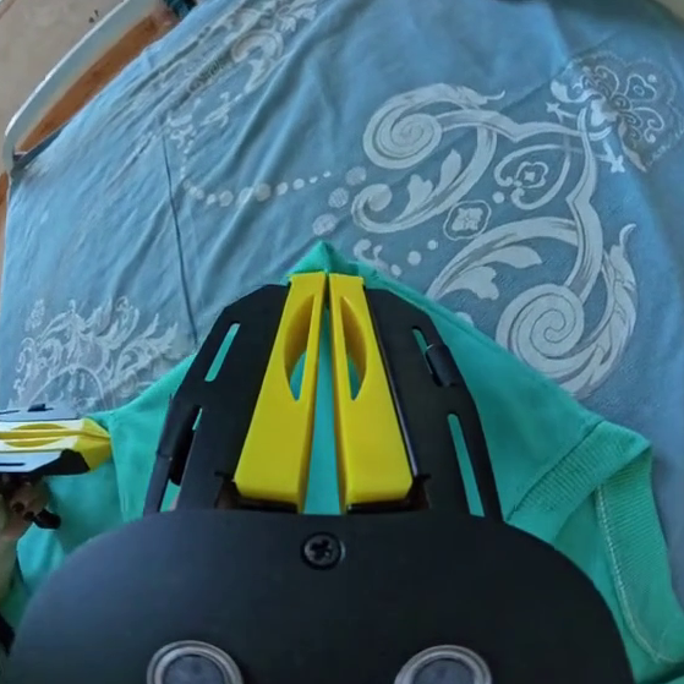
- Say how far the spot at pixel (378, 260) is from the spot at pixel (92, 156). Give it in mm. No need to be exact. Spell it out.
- six hundred sixty-five millimetres
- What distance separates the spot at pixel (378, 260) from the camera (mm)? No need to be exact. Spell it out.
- two hundred ninety-eight millimetres
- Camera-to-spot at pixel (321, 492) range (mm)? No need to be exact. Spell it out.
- two hundred seventy-four millimetres
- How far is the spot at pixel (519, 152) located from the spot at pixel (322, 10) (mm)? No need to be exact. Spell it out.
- four hundred twenty-one millimetres
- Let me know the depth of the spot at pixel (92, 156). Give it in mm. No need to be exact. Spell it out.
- five hundred twenty-two millimetres
